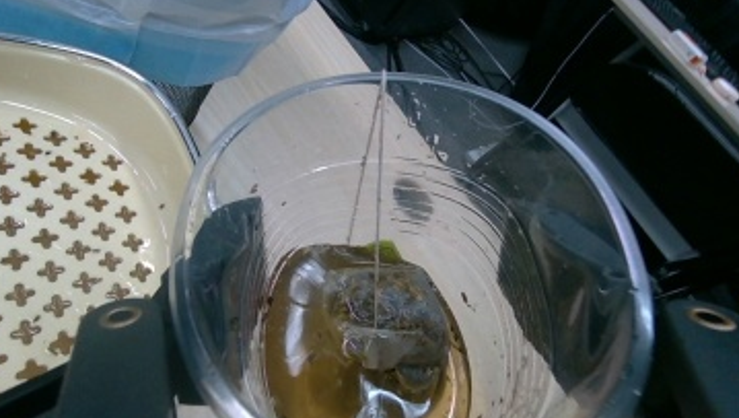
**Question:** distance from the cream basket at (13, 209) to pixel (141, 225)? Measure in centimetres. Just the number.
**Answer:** 4.2

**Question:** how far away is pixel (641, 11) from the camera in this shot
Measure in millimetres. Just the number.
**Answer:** 1340

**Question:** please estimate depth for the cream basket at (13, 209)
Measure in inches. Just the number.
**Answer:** 5.8

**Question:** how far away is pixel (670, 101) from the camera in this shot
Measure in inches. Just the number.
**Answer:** 34.8

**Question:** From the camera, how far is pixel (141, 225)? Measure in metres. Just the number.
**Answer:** 0.171

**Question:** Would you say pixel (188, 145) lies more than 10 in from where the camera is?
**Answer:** no

